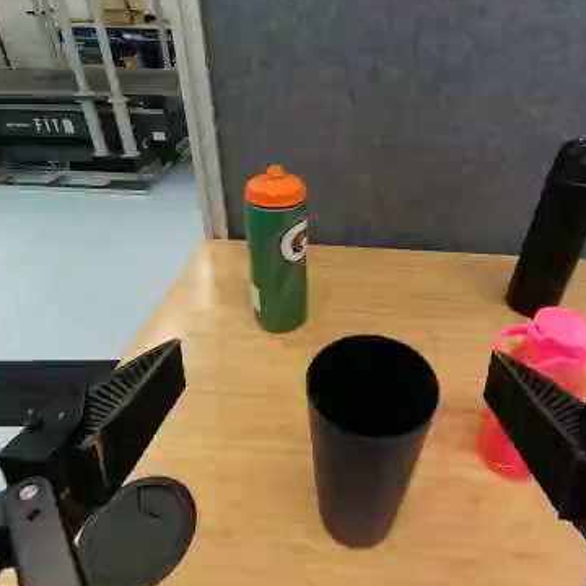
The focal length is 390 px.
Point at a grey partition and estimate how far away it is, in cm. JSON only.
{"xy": [450, 90], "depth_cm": 61.1}
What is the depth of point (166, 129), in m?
2.43
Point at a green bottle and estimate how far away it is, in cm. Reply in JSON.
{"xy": [279, 271], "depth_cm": 47.7}
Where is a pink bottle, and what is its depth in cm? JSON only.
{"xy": [551, 352], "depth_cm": 29.7}
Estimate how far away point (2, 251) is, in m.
1.98
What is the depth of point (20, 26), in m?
5.34
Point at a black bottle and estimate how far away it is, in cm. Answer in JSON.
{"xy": [559, 228], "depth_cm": 51.0}
